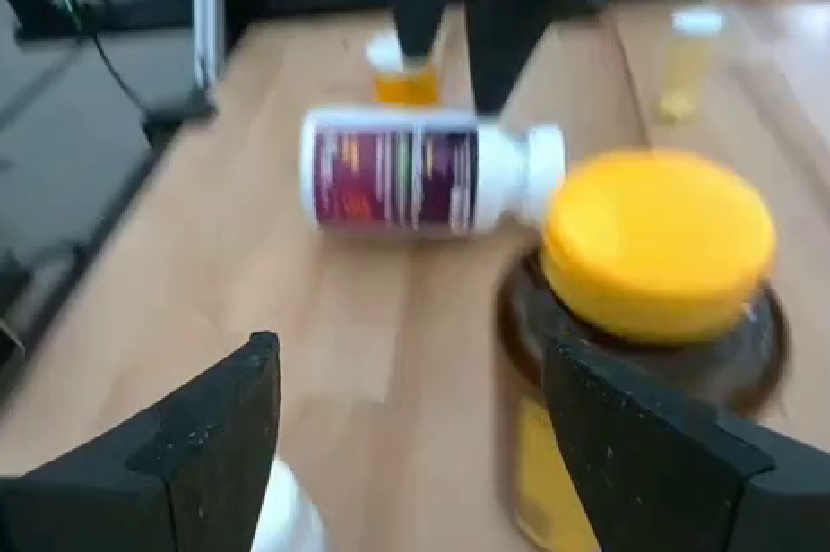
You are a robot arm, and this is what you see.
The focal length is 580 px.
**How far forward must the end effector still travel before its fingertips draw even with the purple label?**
To be level with the purple label, the gripper must still advance 17.5 centimeters.

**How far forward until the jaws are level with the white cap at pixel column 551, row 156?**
In the pointing direction, the distance still to close between the jaws and the white cap at pixel column 551, row 156 is 18.3 centimeters.

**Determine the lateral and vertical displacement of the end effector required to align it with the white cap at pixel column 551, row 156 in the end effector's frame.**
The horizontal and vertical correction to target the white cap at pixel column 551, row 156 is 7.8 centimeters to the right and 0.2 centimeters up.

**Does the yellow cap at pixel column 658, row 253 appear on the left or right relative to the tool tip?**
From the hand's current position, the yellow cap at pixel column 658, row 253 is to the right.

